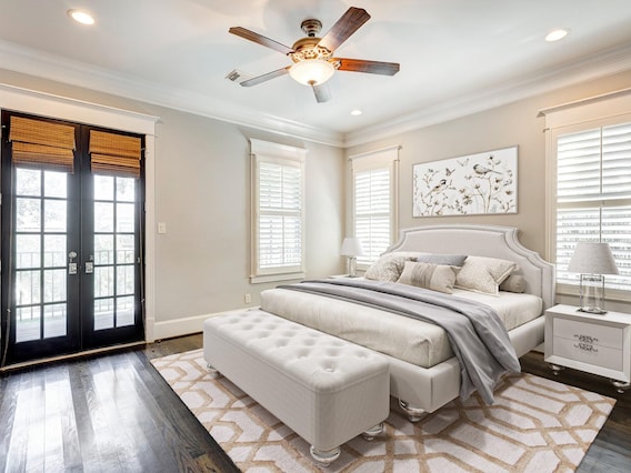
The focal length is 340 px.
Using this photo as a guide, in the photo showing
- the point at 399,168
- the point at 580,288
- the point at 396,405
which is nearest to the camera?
the point at 396,405

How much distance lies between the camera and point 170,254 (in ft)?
13.0

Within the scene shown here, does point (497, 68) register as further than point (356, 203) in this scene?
No

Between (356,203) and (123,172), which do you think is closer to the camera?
(123,172)

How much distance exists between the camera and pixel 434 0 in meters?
2.43

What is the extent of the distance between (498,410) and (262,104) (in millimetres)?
4037

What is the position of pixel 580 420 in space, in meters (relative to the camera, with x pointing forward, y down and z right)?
(2.26, 1.21, 1.74)

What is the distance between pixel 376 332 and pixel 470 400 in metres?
0.93

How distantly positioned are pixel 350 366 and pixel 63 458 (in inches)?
65.1

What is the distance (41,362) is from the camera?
3216 mm

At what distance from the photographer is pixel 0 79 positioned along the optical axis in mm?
3036

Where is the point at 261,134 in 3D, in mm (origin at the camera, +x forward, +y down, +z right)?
(4779, -1429, -759)

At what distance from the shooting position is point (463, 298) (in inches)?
119

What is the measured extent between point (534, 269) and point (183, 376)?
3.53 meters

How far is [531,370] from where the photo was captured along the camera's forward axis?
10.3ft

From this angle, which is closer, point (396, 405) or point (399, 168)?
point (396, 405)

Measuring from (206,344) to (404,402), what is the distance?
1.69m

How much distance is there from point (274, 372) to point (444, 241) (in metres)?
3.01

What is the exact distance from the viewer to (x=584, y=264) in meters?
2.84

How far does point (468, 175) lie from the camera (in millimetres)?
4177

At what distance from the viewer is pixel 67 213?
11.0ft

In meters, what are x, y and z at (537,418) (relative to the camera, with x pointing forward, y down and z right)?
(2.28, 1.21, 1.47)

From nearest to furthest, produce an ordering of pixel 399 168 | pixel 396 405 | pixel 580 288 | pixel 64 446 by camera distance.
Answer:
1. pixel 64 446
2. pixel 396 405
3. pixel 580 288
4. pixel 399 168
